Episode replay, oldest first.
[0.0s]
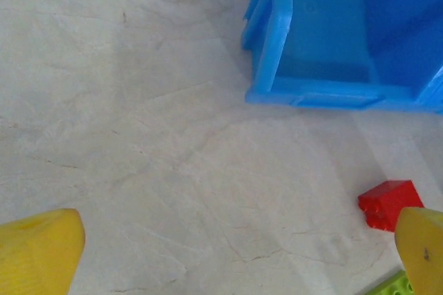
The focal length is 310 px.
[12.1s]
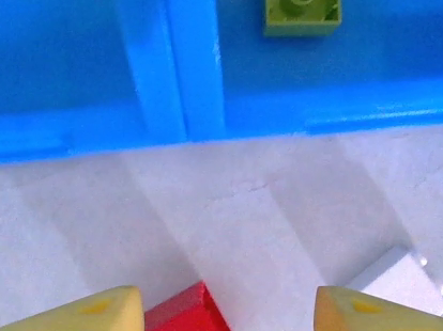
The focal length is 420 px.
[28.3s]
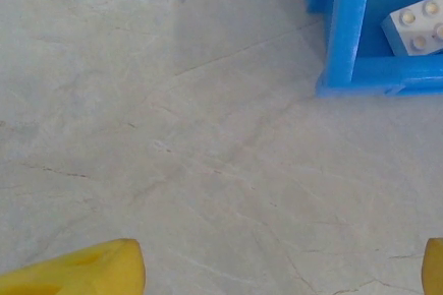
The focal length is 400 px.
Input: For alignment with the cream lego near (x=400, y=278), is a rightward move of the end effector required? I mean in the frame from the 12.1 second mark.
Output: yes
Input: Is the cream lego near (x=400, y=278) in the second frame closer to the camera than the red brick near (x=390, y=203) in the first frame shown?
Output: yes
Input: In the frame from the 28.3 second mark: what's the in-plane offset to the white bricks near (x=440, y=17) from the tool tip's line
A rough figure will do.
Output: right 4 inches; up 1 inch
